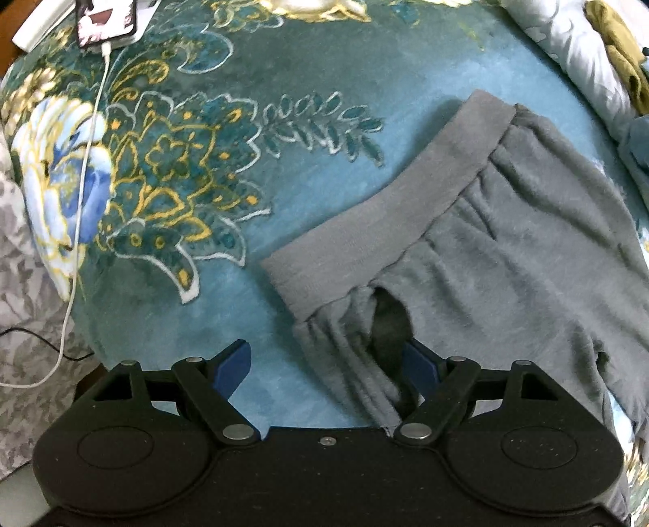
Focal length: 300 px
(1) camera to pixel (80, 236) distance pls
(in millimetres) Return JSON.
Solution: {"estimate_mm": 178}
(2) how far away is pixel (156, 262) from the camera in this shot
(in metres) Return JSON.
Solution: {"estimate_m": 0.187}
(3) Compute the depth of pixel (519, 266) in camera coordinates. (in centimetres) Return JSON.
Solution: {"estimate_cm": 19.6}
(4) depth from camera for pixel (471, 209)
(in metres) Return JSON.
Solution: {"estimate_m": 0.196}
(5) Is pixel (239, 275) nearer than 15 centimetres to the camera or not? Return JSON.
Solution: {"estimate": false}
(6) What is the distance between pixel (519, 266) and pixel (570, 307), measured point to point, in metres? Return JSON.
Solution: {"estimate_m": 0.075}
